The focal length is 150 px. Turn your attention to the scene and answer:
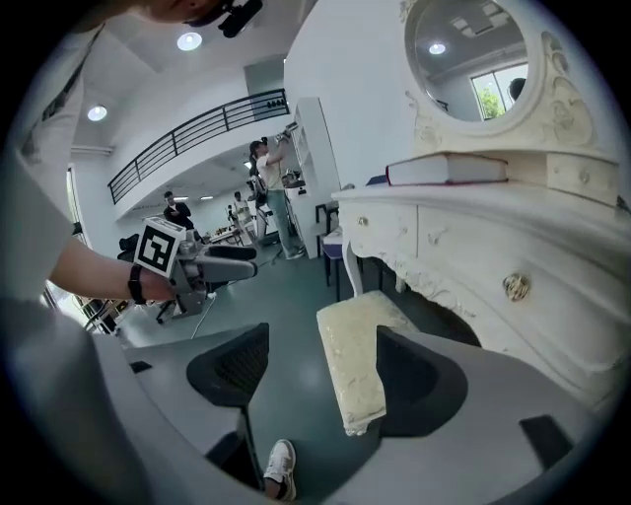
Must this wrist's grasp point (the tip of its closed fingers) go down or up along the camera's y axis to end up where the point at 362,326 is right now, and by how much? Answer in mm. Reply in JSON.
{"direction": "down", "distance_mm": 153}

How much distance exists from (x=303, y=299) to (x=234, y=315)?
2.224ft

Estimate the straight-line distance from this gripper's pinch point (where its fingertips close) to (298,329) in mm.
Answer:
960

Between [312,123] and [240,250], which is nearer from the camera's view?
[240,250]

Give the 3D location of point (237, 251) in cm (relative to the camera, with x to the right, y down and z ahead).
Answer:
(-16.8, -0.6, 28.7)

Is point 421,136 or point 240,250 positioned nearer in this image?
point 240,250

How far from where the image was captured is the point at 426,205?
219 mm

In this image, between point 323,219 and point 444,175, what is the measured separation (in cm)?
165.3

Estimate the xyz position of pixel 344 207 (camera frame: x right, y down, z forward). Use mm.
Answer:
(107, -182, 565)

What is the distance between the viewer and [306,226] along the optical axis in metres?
1.80

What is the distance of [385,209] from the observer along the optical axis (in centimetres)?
34.2

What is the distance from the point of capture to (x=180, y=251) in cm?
16.5

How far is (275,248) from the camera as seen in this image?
2920 mm

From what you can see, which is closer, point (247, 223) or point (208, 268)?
point (208, 268)

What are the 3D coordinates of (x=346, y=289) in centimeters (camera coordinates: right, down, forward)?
(23.0, 28.5, 114.6)

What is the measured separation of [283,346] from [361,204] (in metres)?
0.90

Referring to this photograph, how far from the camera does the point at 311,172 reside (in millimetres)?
2026

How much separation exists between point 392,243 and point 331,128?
5.402ft

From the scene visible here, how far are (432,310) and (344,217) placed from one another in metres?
0.80

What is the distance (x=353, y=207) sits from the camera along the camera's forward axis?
18.87 inches

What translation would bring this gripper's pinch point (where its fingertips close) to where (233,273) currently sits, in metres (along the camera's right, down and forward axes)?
(-0.112, -0.025, 0.085)

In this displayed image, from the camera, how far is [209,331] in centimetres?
102.8

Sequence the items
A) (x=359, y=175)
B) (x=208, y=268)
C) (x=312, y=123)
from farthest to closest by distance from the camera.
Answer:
(x=312, y=123)
(x=359, y=175)
(x=208, y=268)

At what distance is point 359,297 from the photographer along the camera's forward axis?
49.8 cm

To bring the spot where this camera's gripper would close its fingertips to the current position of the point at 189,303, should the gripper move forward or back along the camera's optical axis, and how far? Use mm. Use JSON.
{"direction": "forward", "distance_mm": 86}

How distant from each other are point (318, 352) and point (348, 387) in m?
0.57

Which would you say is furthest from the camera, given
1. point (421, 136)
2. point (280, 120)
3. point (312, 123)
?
point (280, 120)
